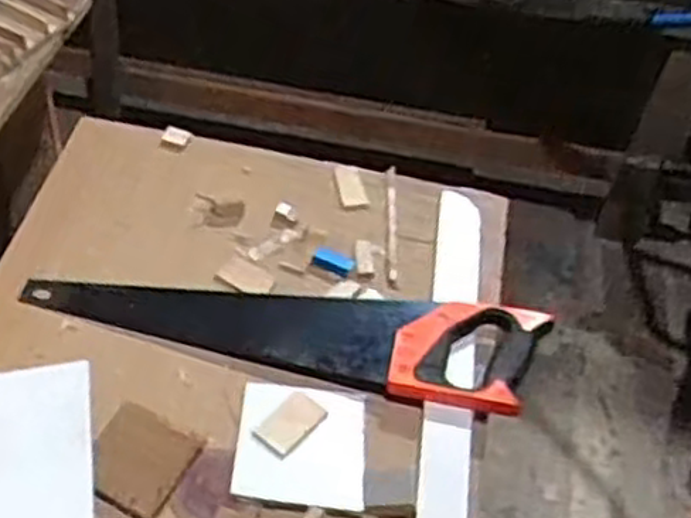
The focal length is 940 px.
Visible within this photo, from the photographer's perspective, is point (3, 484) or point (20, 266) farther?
point (20, 266)

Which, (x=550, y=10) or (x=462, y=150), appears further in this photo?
(x=462, y=150)

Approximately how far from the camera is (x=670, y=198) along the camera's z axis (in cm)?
205.4

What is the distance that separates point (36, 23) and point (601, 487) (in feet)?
4.05

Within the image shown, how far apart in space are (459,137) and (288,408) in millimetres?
1357

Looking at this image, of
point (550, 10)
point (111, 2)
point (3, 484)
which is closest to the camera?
point (3, 484)

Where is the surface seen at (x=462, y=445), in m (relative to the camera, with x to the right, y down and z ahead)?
(0.101, 0.164, 0.864)

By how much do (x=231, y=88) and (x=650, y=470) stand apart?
3.722ft

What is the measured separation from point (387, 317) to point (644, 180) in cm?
123.7

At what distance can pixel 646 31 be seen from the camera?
5.484 feet

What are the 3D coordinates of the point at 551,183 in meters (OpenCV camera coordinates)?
(0.465, -0.175, 2.225)

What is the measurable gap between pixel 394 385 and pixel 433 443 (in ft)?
0.20

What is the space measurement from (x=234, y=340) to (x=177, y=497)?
166 millimetres

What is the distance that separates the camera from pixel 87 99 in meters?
2.21

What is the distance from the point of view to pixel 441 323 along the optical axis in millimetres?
914

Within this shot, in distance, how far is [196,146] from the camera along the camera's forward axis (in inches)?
42.74

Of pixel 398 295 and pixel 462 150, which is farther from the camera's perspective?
pixel 462 150

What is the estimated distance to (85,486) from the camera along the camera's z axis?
805 millimetres

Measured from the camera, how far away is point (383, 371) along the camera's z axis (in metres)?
0.89

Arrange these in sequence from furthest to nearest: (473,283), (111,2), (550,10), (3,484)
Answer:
(111,2) → (550,10) → (473,283) → (3,484)

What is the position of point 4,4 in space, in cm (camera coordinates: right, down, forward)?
(-44.9, -33.6, 118.5)

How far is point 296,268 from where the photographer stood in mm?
984

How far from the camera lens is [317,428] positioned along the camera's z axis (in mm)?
857
